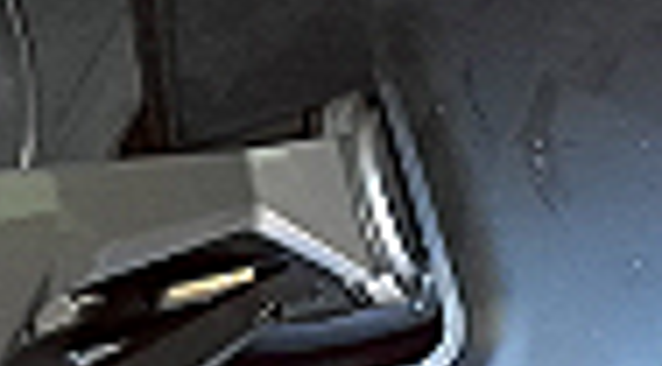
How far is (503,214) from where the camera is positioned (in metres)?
0.388

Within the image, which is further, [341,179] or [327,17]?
[327,17]

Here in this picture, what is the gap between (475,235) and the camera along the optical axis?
1.290 feet

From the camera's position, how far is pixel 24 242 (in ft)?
0.449

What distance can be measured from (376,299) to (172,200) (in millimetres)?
175

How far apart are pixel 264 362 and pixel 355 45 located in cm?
24.3

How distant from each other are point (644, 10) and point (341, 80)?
7.81 inches

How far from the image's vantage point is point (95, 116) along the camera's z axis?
0.490 meters

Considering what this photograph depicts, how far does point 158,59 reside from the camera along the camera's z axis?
49.6 centimetres

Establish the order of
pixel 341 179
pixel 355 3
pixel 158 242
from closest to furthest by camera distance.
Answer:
pixel 158 242, pixel 341 179, pixel 355 3

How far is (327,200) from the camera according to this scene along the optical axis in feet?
0.971

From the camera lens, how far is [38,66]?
0.509 metres

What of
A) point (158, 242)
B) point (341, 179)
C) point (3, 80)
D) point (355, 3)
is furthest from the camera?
point (3, 80)

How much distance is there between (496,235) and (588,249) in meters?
0.052

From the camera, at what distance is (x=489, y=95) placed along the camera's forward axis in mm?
392

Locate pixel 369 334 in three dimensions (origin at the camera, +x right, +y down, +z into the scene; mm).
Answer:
(27, 107, 450)

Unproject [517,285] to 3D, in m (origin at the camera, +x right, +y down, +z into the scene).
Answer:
(0.113, 0.061, 0.385)

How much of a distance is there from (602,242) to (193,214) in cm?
26.3

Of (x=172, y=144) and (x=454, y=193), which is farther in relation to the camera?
(x=172, y=144)

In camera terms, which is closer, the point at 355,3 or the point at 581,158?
the point at 581,158

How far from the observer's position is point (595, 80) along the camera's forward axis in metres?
0.373

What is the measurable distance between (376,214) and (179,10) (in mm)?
288

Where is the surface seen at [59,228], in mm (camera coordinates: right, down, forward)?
(-66, 11, 148)
